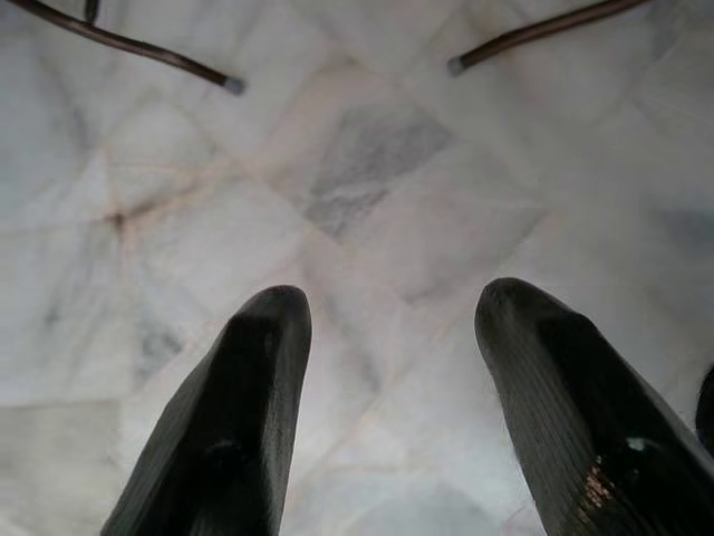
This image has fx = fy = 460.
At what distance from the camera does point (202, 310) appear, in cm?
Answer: about 77.3 cm
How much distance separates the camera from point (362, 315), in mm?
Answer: about 706 mm
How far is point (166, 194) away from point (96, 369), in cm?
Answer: about 34.0 cm
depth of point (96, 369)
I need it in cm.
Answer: about 80.9 cm
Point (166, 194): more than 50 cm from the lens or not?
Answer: yes
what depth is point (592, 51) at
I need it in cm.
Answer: about 81.1 cm
